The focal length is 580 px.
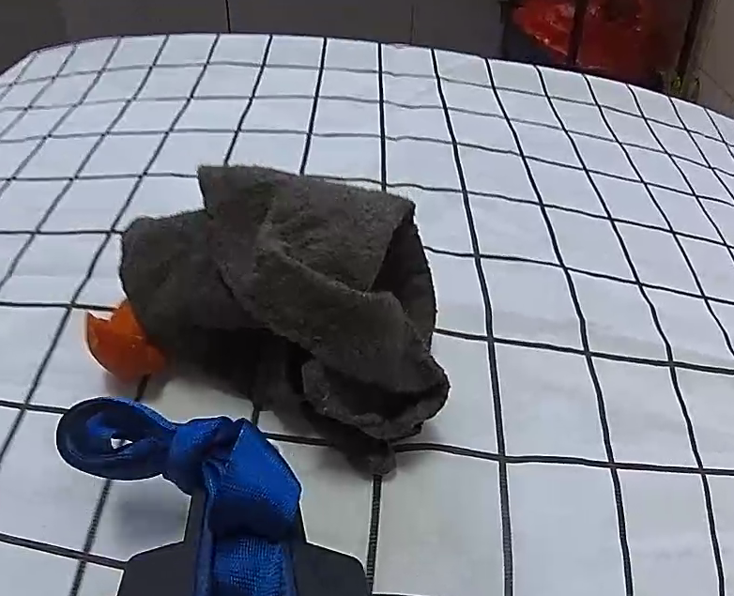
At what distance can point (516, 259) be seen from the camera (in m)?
0.239

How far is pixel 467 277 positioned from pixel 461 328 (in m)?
0.029

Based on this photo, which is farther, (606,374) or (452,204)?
(452,204)

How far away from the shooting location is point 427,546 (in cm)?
14.5

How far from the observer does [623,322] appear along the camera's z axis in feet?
0.720

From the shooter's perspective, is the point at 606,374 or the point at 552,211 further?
the point at 552,211

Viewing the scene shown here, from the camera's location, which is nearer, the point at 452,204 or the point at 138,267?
the point at 138,267

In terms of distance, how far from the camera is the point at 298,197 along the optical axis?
0.500 feet

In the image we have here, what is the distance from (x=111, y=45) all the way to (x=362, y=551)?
0.414 m

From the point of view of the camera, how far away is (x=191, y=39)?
1.287 ft

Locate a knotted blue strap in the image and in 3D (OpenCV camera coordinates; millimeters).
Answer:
(229, 459), at (-26, 31, 105)

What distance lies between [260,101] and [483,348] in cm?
21.4

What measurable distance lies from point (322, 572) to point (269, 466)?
1.05 inches

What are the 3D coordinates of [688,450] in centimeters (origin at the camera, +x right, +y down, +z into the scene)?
(11.7, 4.8, 17.8)

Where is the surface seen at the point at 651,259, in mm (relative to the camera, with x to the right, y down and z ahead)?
(138, -22, 255)

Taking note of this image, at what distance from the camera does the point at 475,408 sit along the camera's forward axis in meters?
0.181

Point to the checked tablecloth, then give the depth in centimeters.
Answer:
[614, 393], 19.2 centimeters

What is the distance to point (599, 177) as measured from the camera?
305mm

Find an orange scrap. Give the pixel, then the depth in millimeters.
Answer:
(121, 342), 163 millimeters

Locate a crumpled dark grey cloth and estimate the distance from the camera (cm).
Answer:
[304,299], 13.7 cm

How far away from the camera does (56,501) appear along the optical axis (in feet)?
0.463
